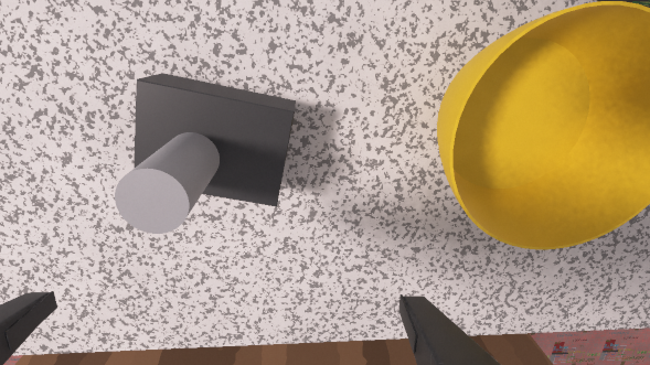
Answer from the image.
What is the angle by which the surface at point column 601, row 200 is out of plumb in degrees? 12 deg.
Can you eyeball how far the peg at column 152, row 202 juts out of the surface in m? 0.050m.
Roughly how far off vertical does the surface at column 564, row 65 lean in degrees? 90 deg.
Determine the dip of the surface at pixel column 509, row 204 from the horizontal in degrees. 73 deg.
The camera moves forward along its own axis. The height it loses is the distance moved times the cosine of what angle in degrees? 22 deg.
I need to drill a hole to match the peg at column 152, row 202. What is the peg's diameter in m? 0.024m.
